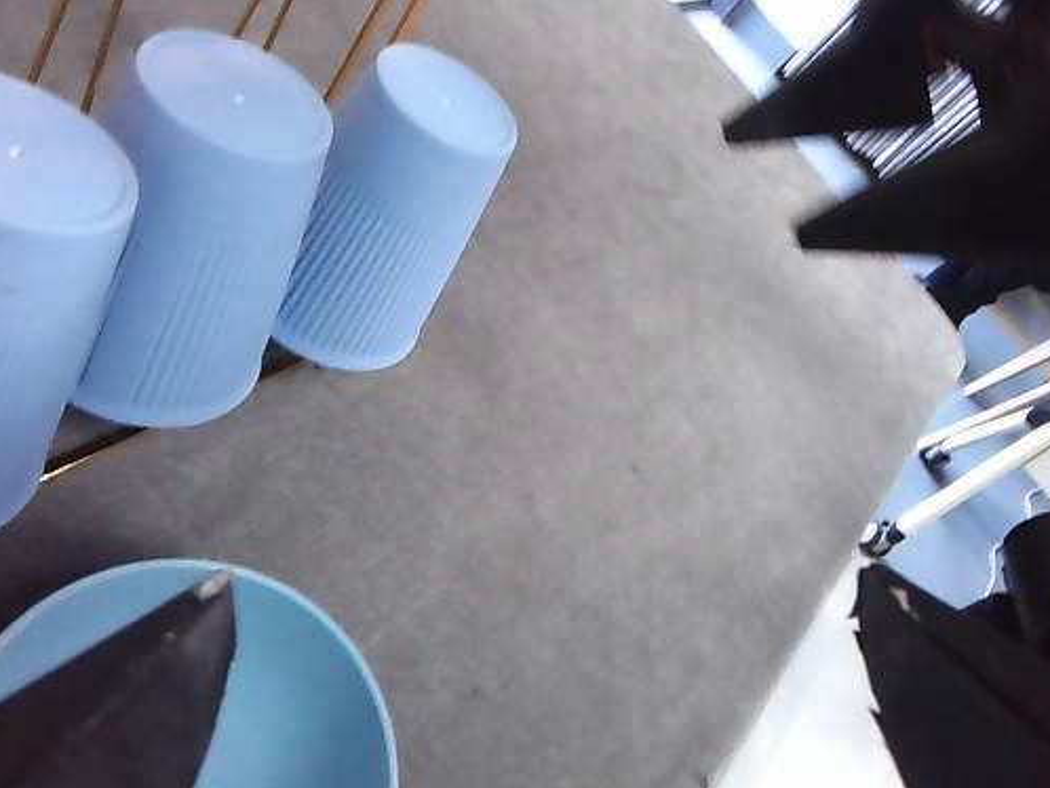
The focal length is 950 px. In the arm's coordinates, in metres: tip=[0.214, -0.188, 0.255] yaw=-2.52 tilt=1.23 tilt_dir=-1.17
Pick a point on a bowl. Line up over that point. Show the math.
Bowl: at (310, 706)
Spot straight below the gripper: below the picture
Error right in the picture ≈ 0.027 m
Error up in the picture ≈ 0.078 m
Picture right, in the arm's axes = (cos(yaw), sin(yaw)) = (cos(-2.52), sin(-2.52)) = (-0.813, -0.582)
Picture up, in the arm's axes = (-sin(yaw), cos(yaw)) = (0.582, -0.813)
Move = error right * picture right + error up * picture up = 0.027 * (-0.813, -0.582) + 0.078 * (0.582, -0.813) = (0.023, -0.079) m
Goal = tip + move = (0.214, -0.188) + (0.023, -0.079) = (0.237, -0.267) m
Length of the move = sqrt(0.023^2 + (-0.079)^2) = 0.082 m
Already lined up (within 0.02 m)? 0.082 >= 0.02, so no
